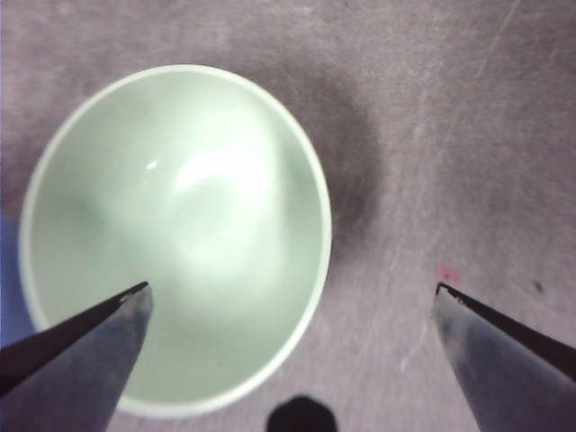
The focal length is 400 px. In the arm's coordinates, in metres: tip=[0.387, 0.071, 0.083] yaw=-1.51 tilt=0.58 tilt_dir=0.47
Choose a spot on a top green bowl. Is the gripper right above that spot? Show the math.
Top green bowl: at (181, 184)
Going straight down, the gripper lands at: (307, 291)
Gap right in the image: about -0.081 m
Gap up in the image: about 0.055 m
Image right, in the arm's axes = (cos(yaw), sin(yaw)) = (cos(-1.51), sin(-1.51)) = (0.061, -0.998)
Image up, in the arm's axes = (-sin(yaw), cos(yaw)) = (0.998, 0.061)
Move = gap right * image right + gap up * image up = -0.081 * (0.061, -0.998) + 0.055 * (0.998, 0.061) = (0.050, 0.084) m
Target = tip + move = (0.387, 0.071) + (0.050, 0.084) = (0.437, 0.155) m
Length of the move = sqrt(0.050^2 + 0.084^2) = 0.098 m
Lined up (within 0.02 m)? 0.098 >= 0.02, so no
